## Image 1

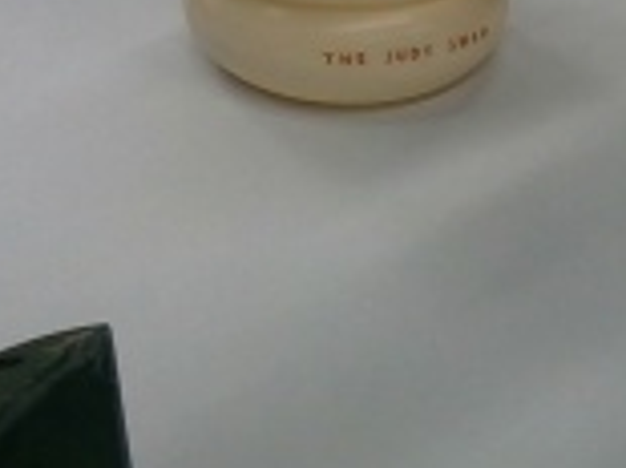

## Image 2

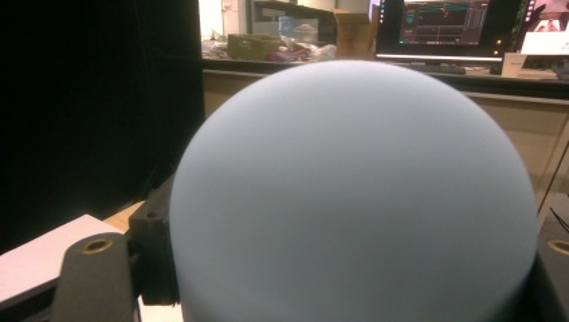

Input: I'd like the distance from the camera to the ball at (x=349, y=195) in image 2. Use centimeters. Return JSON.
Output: {"answer_cm": 6.1}
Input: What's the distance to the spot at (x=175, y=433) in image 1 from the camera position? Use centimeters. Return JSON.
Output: {"answer_cm": 18.9}
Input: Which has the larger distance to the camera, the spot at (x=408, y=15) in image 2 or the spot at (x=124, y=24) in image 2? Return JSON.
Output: {"answer": "spot at (x=408, y=15) in image 2"}
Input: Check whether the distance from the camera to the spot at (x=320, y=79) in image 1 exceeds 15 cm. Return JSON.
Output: {"answer": true}
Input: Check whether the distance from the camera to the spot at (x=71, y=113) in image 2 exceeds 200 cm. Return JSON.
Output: {"answer": false}
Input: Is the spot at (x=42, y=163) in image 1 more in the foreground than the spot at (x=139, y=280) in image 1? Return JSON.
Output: {"answer": false}
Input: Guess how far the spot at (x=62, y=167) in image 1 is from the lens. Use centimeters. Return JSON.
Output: {"answer_cm": 26.2}
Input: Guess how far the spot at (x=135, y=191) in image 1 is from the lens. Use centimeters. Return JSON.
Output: {"answer_cm": 25.2}
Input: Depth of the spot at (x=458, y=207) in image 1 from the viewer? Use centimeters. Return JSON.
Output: {"answer_cm": 24.1}
